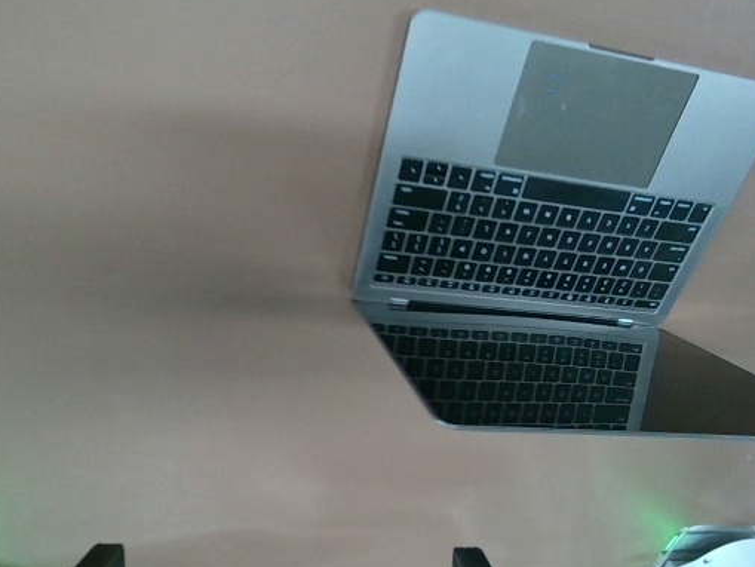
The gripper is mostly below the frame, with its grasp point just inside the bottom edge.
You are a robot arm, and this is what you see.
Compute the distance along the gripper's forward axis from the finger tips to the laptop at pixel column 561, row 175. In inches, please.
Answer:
Around 11.3 in forward.
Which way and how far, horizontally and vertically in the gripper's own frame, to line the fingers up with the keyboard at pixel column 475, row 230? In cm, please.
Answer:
It's 12.7 cm to the right and 12.4 cm up in the gripper's frame.
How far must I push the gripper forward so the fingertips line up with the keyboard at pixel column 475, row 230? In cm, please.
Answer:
Around 29.8 cm to go.
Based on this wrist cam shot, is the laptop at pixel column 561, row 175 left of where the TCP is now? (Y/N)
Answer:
N
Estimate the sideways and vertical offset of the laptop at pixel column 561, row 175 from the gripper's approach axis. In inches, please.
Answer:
To center the laptop at pixel column 561, row 175 on the tool axis, the gripper moves 7.4 in to the right and 6.5 in up.
